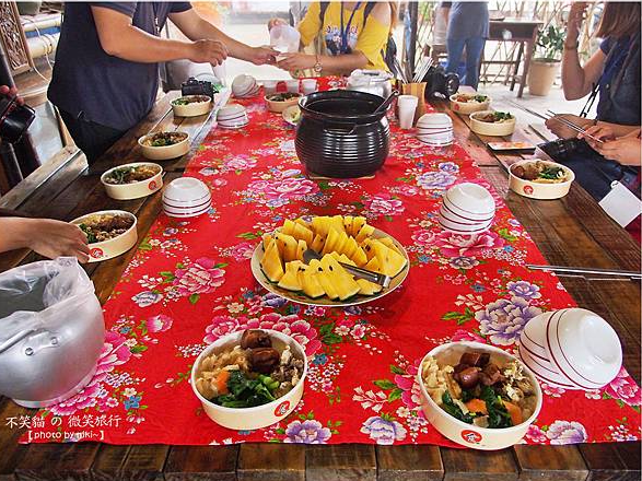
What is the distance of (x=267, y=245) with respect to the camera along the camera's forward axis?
1.11 m

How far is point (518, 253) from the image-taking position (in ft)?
4.05

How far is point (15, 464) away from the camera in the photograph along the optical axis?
726mm

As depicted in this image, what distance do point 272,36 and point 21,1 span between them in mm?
1933

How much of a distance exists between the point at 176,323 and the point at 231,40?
2067 mm

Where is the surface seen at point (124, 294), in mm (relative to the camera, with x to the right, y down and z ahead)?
(-445, 122, 1096)

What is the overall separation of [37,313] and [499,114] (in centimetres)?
191

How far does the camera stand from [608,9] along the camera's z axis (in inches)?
83.2

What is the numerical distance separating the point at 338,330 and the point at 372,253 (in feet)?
0.68

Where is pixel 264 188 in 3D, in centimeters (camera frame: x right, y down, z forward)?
(-19, -17, 161)

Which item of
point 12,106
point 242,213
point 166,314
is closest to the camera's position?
point 166,314

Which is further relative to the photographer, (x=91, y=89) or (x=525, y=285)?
(x=91, y=89)

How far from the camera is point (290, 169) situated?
1742 mm

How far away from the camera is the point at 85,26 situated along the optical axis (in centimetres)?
189

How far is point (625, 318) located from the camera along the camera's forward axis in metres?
1.01

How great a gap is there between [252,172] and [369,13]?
5.96ft

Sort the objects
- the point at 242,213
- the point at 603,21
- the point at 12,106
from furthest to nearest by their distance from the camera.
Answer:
the point at 603,21, the point at 12,106, the point at 242,213

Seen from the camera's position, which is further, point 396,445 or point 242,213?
point 242,213

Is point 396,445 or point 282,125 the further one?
point 282,125

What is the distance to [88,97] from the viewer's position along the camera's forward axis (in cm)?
201

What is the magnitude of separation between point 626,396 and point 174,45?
1.89m

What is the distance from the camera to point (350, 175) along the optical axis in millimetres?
1553

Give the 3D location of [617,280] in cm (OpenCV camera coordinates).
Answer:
(69, 9, 113)
